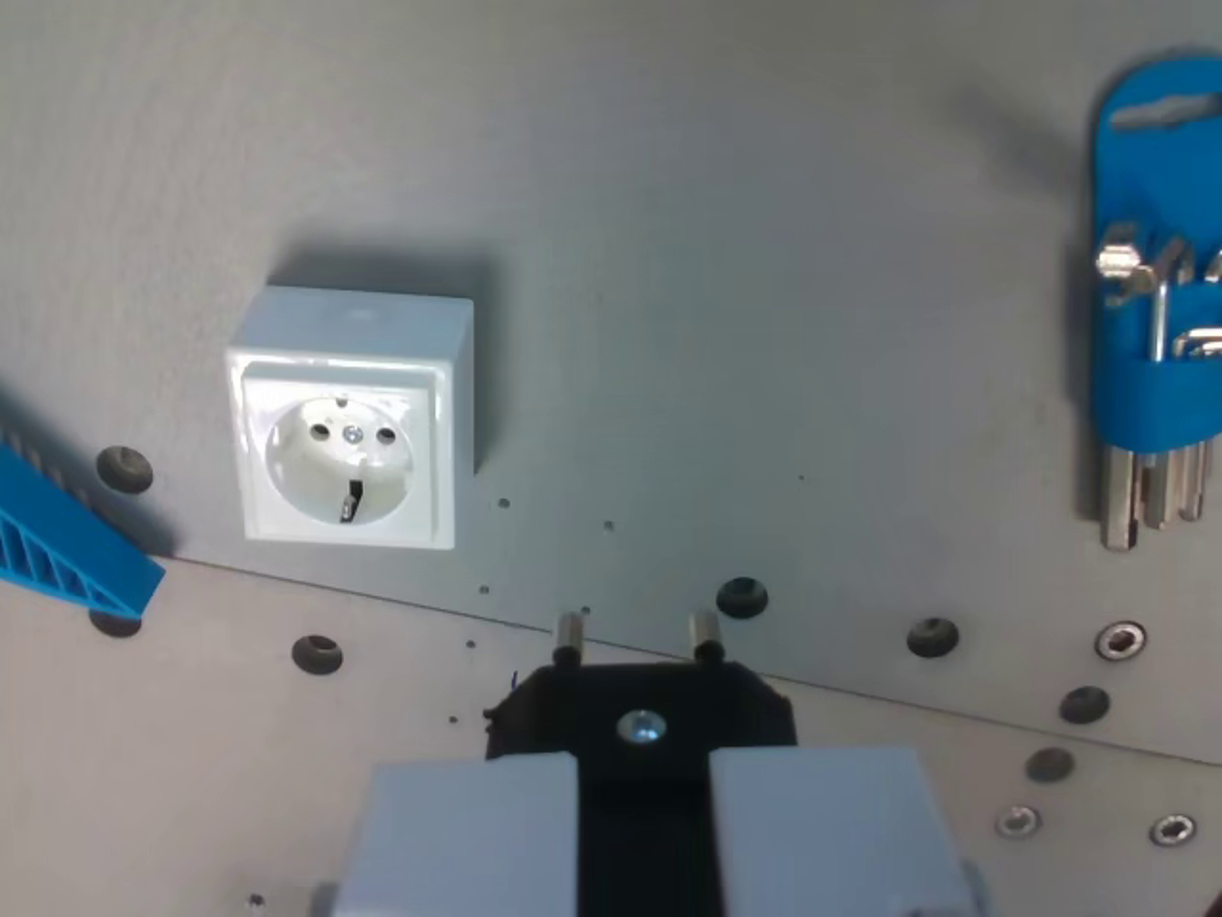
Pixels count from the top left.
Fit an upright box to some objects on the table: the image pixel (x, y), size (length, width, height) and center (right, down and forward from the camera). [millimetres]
- white power socket: [354, 411]; [63, 60, 50]; [-72, -14, 340] mm

